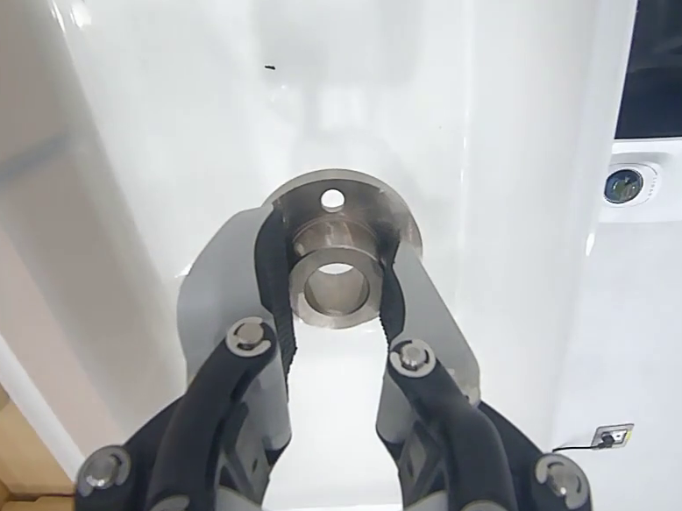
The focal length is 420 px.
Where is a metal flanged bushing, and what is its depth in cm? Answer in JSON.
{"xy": [342, 218], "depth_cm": 12.3}
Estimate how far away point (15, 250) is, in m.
0.151
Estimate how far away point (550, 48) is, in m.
0.173
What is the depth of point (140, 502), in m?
0.070
